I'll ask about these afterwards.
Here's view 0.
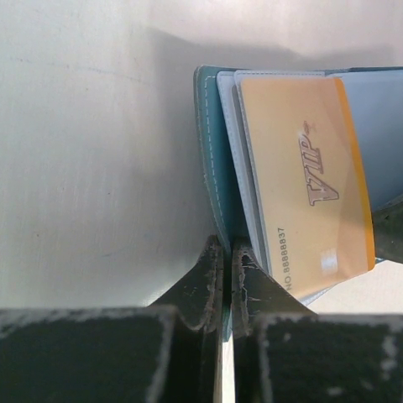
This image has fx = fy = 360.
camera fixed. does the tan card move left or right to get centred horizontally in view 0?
left
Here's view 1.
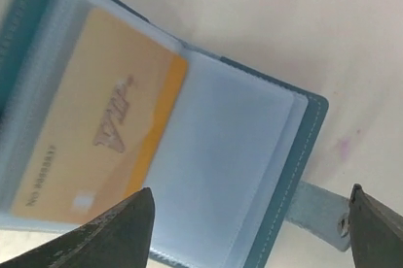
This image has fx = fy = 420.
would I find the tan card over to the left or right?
left
